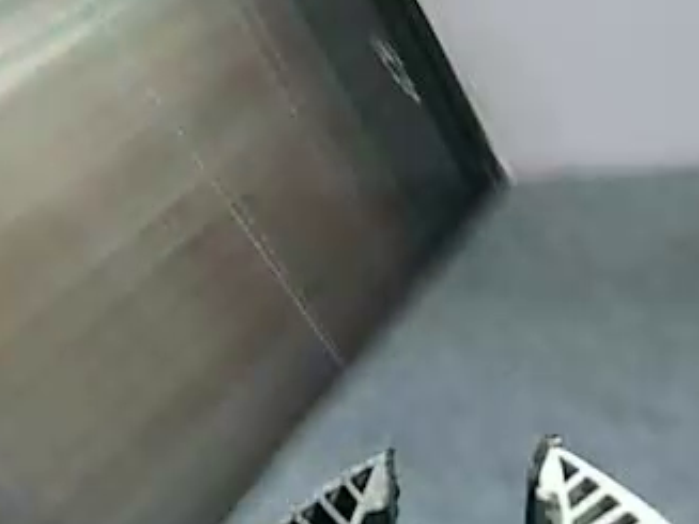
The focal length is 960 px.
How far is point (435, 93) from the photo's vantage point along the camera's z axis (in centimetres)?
75.2

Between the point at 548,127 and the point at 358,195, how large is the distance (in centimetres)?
15.0

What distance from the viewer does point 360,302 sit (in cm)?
72.1

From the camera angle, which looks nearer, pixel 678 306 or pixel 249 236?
pixel 678 306

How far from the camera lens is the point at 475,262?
2.171 feet

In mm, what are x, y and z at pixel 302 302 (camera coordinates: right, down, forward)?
(-34, 29, 695)

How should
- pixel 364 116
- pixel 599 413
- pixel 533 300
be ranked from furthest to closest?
pixel 364 116
pixel 533 300
pixel 599 413

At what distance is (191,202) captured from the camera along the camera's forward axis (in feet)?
2.13

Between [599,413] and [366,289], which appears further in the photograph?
[366,289]

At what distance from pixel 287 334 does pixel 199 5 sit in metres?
0.23

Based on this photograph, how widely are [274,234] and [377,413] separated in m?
0.16

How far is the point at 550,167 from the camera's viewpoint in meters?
0.74

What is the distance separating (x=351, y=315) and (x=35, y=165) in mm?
243

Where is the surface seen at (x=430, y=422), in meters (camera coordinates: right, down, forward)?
(0.047, 0.092, 0.550)

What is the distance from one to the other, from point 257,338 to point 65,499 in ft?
0.53

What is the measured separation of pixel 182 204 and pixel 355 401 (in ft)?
0.57

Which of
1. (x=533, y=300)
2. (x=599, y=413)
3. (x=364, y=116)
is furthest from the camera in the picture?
(x=364, y=116)

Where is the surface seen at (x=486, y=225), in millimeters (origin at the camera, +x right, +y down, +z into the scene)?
(98, -26, 690)

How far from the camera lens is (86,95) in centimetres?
61.1

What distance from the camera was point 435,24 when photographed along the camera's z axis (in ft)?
2.36

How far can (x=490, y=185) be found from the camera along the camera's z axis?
777 mm

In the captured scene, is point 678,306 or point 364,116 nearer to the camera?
point 678,306

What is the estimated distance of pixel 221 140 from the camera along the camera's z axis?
0.66 meters
